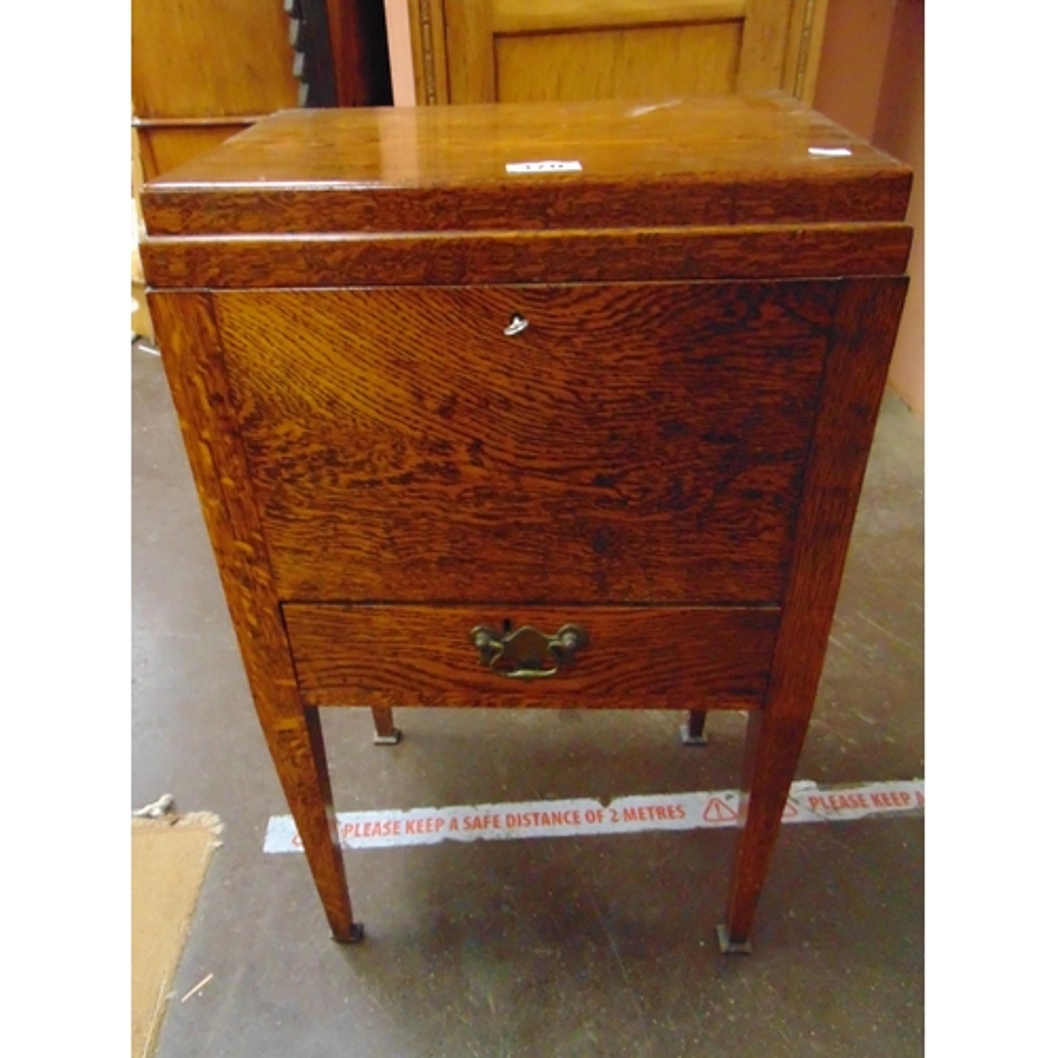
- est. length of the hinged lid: 44.5 cm
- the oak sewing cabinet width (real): 43.4 cm
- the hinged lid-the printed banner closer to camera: The hinged lid
